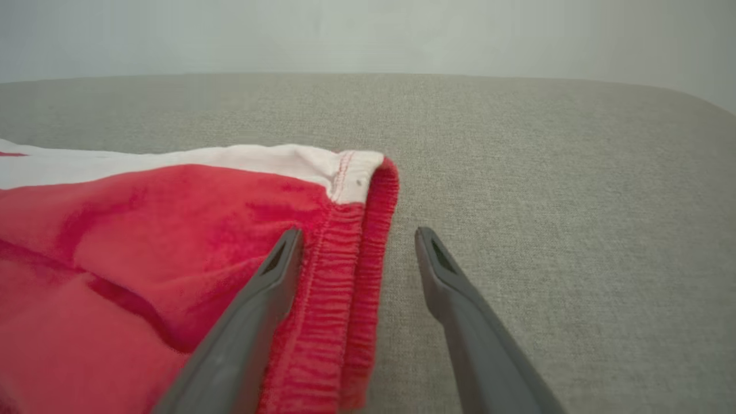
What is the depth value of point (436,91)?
25.9 centimetres.
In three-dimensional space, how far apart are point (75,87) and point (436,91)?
38.4 centimetres.
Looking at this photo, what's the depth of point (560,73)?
42.8 centimetres.
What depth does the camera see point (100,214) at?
12.6 centimetres.
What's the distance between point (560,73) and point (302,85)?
40.9 centimetres.
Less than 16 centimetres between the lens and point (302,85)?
No.
